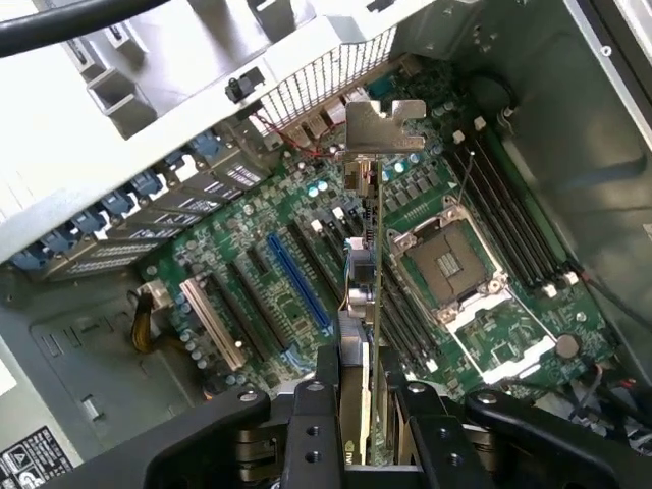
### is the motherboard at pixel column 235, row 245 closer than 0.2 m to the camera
No.

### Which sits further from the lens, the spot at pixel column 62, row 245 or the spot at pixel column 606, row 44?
The more distant is the spot at pixel column 62, row 245.

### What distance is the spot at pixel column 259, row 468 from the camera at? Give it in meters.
The spot at pixel column 259, row 468 sits about 0.099 m away.

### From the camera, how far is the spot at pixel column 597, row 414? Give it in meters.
I'd say 0.316 m.

